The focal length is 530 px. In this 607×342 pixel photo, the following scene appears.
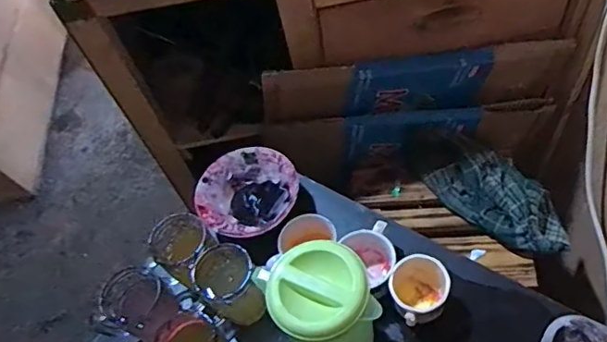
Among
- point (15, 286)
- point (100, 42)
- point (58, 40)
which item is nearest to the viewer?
point (100, 42)

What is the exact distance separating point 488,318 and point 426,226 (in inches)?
10.68

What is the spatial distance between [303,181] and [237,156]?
12.0 centimetres

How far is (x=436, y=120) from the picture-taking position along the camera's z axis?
0.941 metres

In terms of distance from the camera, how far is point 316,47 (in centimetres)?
85.9

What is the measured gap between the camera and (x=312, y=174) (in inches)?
39.31

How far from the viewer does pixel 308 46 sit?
2.784 feet

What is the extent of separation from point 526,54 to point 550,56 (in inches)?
1.66

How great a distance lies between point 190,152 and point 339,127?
307mm

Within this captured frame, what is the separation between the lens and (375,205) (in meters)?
0.995

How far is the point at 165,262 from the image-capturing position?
743mm

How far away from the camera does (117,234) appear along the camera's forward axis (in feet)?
6.264

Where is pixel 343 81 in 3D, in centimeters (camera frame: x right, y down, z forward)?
(6.8, -14.6, 88.1)

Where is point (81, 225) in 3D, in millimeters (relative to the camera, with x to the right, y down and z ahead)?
(-752, 188, 1921)

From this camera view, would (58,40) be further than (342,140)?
Yes

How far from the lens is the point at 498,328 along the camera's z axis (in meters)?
0.689

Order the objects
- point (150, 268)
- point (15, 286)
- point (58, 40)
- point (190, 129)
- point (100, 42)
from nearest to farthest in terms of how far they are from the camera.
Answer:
1. point (150, 268)
2. point (100, 42)
3. point (190, 129)
4. point (15, 286)
5. point (58, 40)

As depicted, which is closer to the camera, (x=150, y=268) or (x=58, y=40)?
(x=150, y=268)

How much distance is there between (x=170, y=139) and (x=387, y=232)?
47.3 centimetres

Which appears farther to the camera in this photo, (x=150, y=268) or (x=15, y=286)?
(x=15, y=286)

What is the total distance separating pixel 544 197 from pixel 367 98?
35.8 centimetres

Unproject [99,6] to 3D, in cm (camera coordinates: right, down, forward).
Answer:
(-27.3, -22.3, 76.7)

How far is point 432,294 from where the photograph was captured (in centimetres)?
73.5
